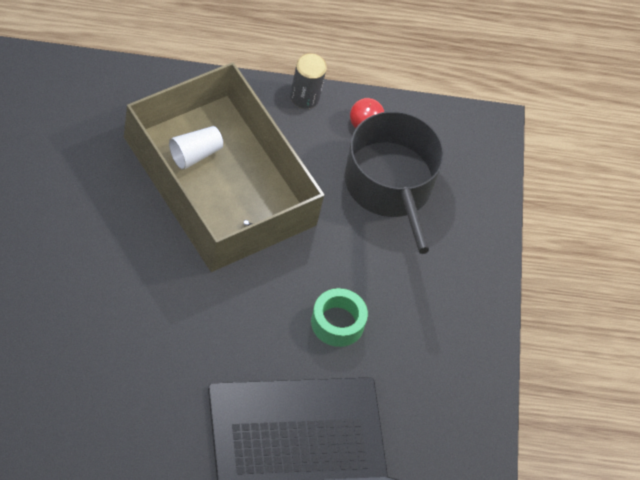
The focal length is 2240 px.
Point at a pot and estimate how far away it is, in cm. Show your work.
Pixel: (394, 167)
Edge pixels: (345, 172), (433, 186)
Apparent span = √((433 − 345)² + (186 − 172)²) = 89 px
Real span ≈ 19.1 cm
Depth = focal length × real span ÷ apparent span = 2240 × 19.1 ÷ 89 = 480.7 cm
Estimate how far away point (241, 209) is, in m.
4.758
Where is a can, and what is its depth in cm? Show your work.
Pixel: (308, 80)
Edge pixels: (293, 78), (322, 84)
Apparent span = √((322 − 293)² + (84 − 78)²) = 30 px
Real span ≈ 6.5 cm
Depth = focal length × real span ÷ apparent span = 2240 × 6.5 ÷ 30 = 485.3 cm
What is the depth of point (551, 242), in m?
5.638
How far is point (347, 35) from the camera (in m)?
5.899
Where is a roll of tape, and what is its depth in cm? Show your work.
Pixel: (332, 331)
Edge pixels: (330, 344), (348, 290)
Apparent span = √((348 − 330)² + (344 − 290)²) = 57 px
Real span ≈ 11.8 cm
Depth = focal length × real span ÷ apparent span = 2240 × 11.8 ÷ 57 = 463.7 cm
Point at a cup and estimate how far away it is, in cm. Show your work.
Pixel: (195, 146)
Edge pixels: (172, 156), (219, 133)
Apparent span = √((219 − 172)² + (156 − 133)²) = 52 px
Real span ≈ 11.5 cm
Depth = focal length × real span ÷ apparent span = 2240 × 11.5 ÷ 52 = 495.4 cm
